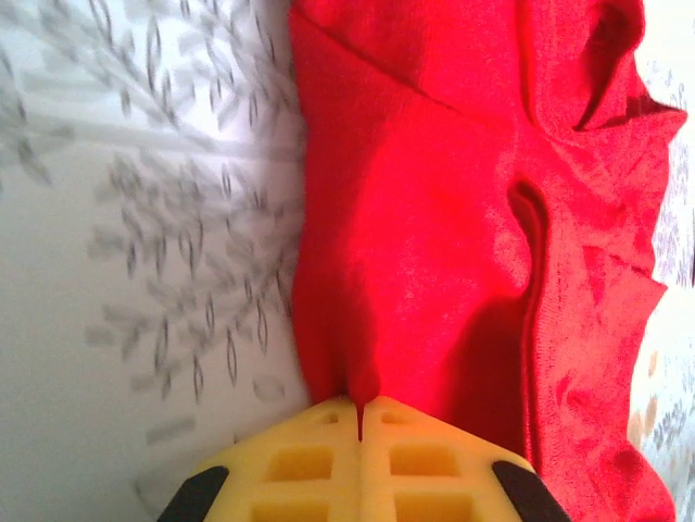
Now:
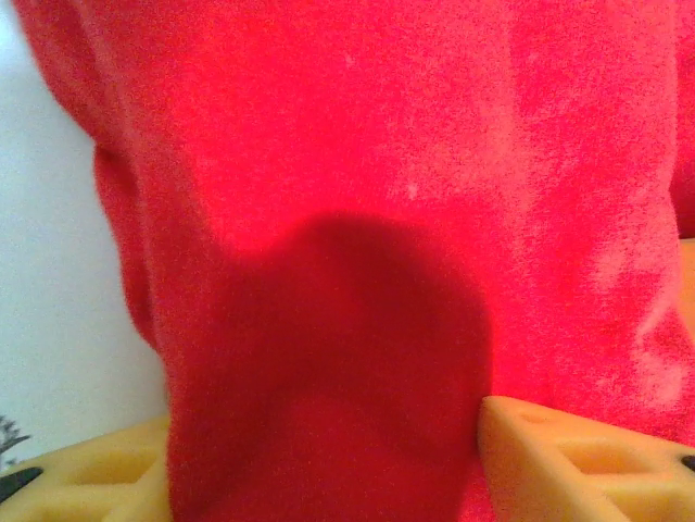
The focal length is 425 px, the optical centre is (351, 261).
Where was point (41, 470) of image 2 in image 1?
on the gripper
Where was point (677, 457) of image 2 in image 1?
on the gripper
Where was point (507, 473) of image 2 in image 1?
on the gripper
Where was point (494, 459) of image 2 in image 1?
on the gripper
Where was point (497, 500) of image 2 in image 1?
on the gripper
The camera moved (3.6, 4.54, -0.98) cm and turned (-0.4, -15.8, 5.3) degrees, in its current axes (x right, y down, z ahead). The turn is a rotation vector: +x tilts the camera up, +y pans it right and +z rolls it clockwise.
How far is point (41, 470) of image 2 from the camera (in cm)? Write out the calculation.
Same point in image 1: it moves with the camera, so can't triangulate
Estimated depth ≈ 6.3 cm
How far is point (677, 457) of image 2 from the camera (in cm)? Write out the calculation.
Same point in image 1: it moves with the camera, so can't triangulate
Estimated depth ≈ 6.4 cm
